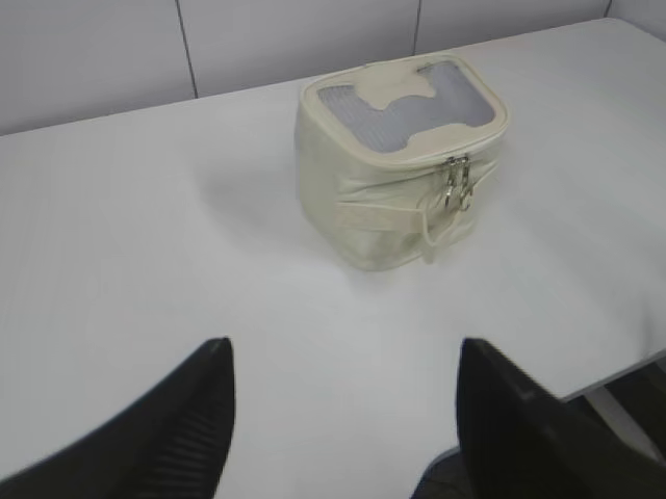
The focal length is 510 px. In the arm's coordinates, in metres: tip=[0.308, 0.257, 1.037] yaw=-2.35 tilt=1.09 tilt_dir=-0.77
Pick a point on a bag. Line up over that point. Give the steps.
Bag: at (364, 198)
Spot straight below the gripper: below the picture
Gap right in the picture: about 0.021 m
Gap up in the picture: about 0.251 m
Picture right, in the arm's axes = (cos(yaw), sin(yaw)) = (cos(-2.35), sin(-2.35)) = (-0.703, -0.711)
Picture up, in the arm's axes = (-sin(yaw), cos(yaw)) = (0.711, -0.703)
Move = gap right * picture right + gap up * picture up = 0.021 * (-0.703, -0.711) + 0.251 * (0.711, -0.703) = (0.164, -0.191) m
Target = tip + move = (0.308, 0.257) + (0.164, -0.191) = (0.472, 0.066) m
Distance to move = sqrt(0.164^2 + (-0.191)^2) = 0.252 m
Lined up before the move (within 0.02 m)? 0.252 >= 0.02, so no
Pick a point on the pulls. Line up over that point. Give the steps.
Pulls: at (451, 185)
Spot straight below the gripper: below the picture
Gap right in the picture: about 0.096 m
Gap up in the picture: about 0.270 m
Picture right, in the arm's axes = (cos(yaw), sin(yaw)) = (cos(-2.35), sin(-2.35)) = (-0.703, -0.711)
Picture up, in the arm's axes = (-sin(yaw), cos(yaw)) = (0.711, -0.703)
Move = gap right * picture right + gap up * picture up = 0.096 * (-0.703, -0.711) + 0.270 * (0.711, -0.703) = (0.124, -0.258) m
Target = tip + move = (0.308, 0.257) + (0.124, -0.258) = (0.432, -0.001) m
Distance to move = sqrt(0.124^2 + (-0.258)^2) = 0.286 m
Lined up before the move (within 0.02 m)? 0.286 >= 0.02, so no
